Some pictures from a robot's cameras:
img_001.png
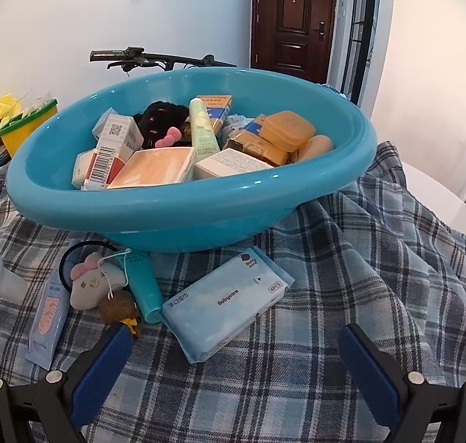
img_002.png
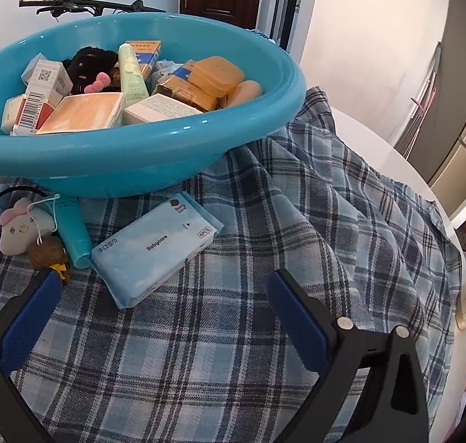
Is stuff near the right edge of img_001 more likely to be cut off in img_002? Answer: no
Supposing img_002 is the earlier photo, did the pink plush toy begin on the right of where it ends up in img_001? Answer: no
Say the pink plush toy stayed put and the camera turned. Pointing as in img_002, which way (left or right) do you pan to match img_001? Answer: left
